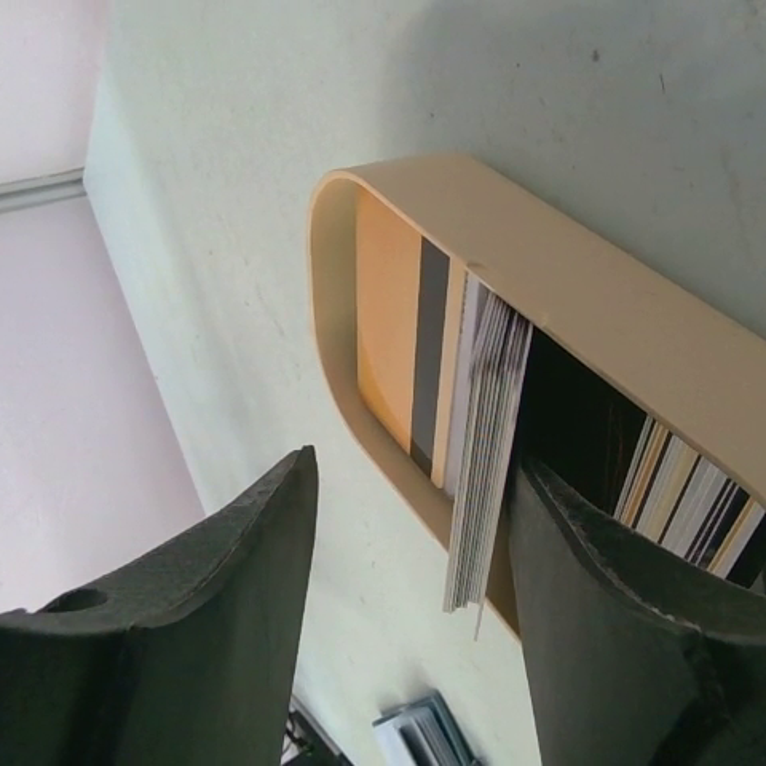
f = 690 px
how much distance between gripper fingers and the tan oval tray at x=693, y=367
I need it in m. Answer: 0.061 m.
